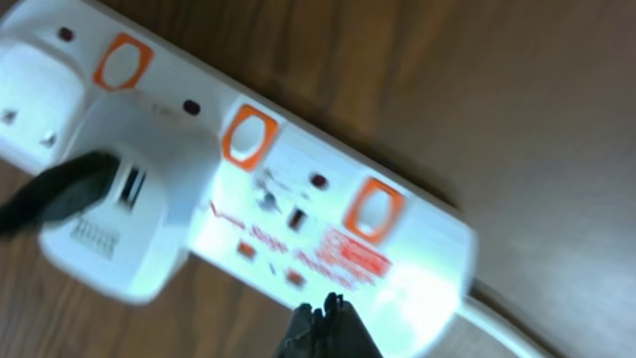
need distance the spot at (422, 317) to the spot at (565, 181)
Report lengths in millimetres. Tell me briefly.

Close to 79 mm.

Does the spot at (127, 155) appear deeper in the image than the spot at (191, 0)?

No.

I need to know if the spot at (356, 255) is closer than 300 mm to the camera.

Yes.

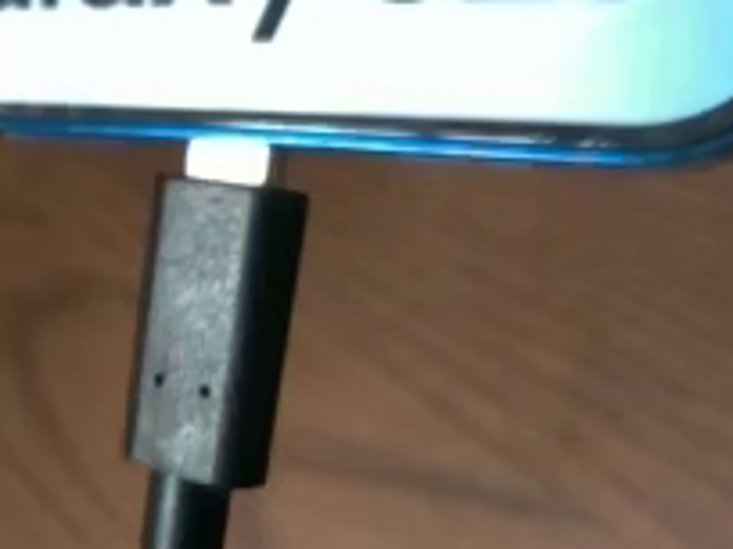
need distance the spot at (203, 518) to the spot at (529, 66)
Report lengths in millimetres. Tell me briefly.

Close to 44 mm.

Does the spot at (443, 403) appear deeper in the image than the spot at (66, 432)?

No.

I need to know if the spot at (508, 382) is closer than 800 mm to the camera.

Yes.

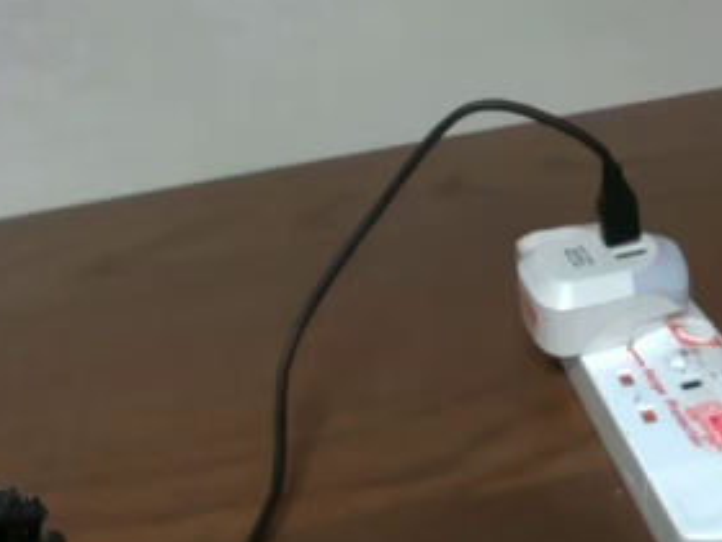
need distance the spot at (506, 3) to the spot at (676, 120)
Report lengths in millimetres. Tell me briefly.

Close to 149 mm.

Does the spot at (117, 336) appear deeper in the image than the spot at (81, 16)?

No.

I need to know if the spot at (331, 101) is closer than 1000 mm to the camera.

Yes.

